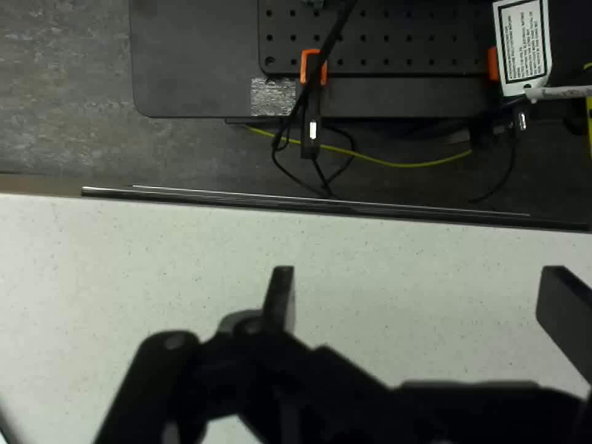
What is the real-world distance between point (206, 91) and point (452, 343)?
15.21 inches

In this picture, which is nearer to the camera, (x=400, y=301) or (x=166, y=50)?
(x=400, y=301)

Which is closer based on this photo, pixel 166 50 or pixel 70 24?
pixel 166 50

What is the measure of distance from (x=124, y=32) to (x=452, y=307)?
3.977 ft

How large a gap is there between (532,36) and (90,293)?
51.8cm

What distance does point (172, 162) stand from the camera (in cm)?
133.3

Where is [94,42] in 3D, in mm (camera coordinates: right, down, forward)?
(-556, -497, 1300)

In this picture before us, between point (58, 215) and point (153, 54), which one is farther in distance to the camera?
point (153, 54)

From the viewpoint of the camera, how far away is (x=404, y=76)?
0.499 m

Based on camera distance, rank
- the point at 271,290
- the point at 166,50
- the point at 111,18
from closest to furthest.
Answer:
1. the point at 271,290
2. the point at 166,50
3. the point at 111,18

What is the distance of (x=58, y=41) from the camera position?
1.302 meters

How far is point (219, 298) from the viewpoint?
0.480 meters

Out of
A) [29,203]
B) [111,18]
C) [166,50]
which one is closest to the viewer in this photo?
[29,203]

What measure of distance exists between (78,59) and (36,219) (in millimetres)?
1006

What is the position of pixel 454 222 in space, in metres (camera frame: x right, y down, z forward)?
(0.169, 0.001, 0.470)

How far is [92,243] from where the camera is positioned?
47.6cm

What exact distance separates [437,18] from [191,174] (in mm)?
968

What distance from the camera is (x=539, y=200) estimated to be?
132.8 centimetres

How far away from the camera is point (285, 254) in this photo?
0.474m

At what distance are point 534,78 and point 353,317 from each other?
0.309 metres

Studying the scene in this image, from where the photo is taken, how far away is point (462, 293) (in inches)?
18.52

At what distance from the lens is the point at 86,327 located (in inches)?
19.16

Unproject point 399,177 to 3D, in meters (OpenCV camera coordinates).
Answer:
(0.308, -0.131, 1.322)
